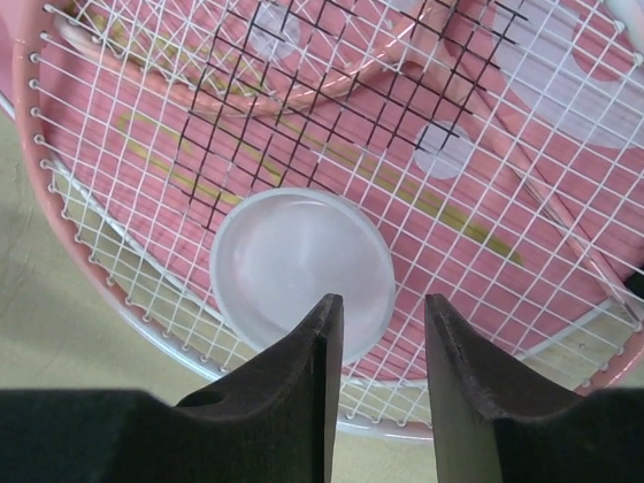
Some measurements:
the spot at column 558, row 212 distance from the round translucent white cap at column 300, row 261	0.09 m
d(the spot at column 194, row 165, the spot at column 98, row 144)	0.04 m
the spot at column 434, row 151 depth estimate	0.17 m
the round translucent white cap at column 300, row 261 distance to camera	0.18 m
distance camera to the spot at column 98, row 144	0.20 m
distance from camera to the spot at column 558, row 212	0.16 m
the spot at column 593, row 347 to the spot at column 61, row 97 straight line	0.23 m
